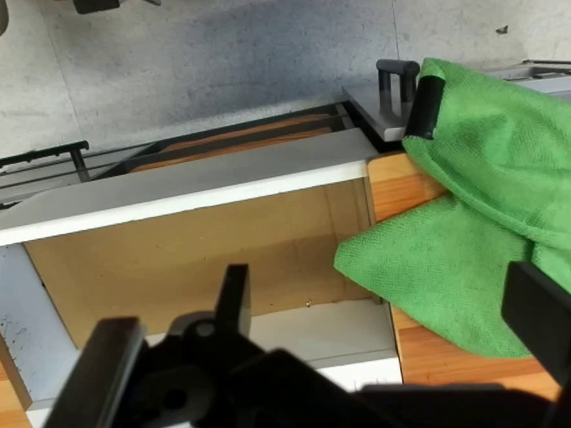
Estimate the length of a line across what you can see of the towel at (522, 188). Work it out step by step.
Real size: about 19.2 cm
Endpoints: (452, 342), (563, 100)
Size in pixels = sqrt((563 - 452)^2 + (342 - 100)^2) = 266 px
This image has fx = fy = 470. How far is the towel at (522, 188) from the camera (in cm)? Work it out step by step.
Depth = focal length * real size / size in pixels = 470 * 19.2 / 266 = 33.9 cm
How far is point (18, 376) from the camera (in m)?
0.450
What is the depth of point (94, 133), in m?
0.959
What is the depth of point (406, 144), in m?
0.333
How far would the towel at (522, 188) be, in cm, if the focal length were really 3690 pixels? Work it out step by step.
Depth = focal length * real size / size in pixels = 3690 * 19.2 / 266 = 266.3 cm
